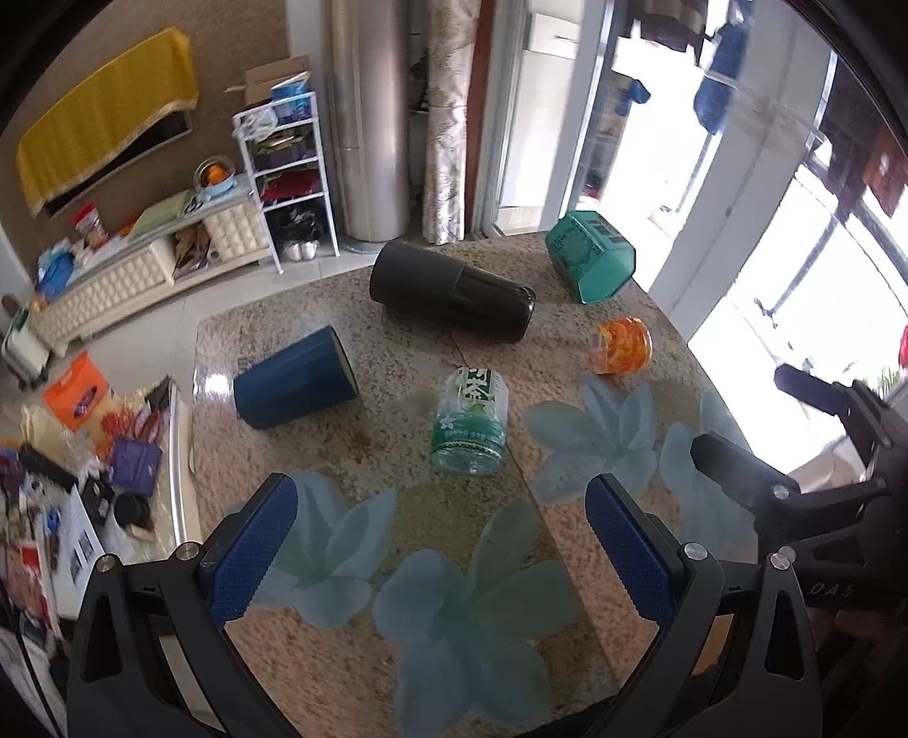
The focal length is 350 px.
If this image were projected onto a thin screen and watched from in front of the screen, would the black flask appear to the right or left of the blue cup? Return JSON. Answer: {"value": "right"}
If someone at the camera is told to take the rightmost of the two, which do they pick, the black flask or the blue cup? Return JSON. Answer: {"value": "the black flask"}
